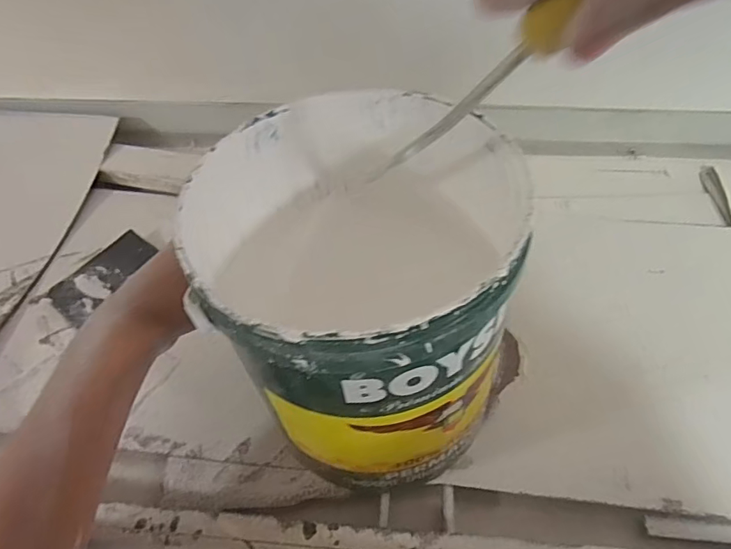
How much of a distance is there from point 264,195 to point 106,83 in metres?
0.599

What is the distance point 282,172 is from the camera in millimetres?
318

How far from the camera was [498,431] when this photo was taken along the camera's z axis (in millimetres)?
365

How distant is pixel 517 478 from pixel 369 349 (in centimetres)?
21.4

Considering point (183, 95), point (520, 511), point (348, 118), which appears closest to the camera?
point (348, 118)

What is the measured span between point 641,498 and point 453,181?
245 mm

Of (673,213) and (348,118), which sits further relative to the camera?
(673,213)

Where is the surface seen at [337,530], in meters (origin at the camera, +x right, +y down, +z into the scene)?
(-0.017, 0.159, 0.311)

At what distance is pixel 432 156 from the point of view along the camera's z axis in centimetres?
31.7

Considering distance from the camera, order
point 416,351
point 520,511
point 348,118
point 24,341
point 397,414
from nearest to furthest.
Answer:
1. point 416,351
2. point 397,414
3. point 348,118
4. point 520,511
5. point 24,341

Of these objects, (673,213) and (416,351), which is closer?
(416,351)

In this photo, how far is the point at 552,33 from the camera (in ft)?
0.563

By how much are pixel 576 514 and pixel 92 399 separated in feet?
1.042

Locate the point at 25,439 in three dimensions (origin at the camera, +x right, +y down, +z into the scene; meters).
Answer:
(-0.172, 0.084, 0.253)

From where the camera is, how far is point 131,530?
31.2 centimetres

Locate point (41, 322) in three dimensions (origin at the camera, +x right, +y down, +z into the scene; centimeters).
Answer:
(-29.0, 4.3, 44.7)

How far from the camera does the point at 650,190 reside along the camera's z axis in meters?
0.547

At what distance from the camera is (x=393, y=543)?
0.305 metres

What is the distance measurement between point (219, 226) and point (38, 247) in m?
0.414

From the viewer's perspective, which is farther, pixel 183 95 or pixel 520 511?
pixel 183 95

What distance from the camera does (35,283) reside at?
47.4 cm

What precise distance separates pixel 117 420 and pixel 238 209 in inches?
5.41

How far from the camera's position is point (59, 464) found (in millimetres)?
250
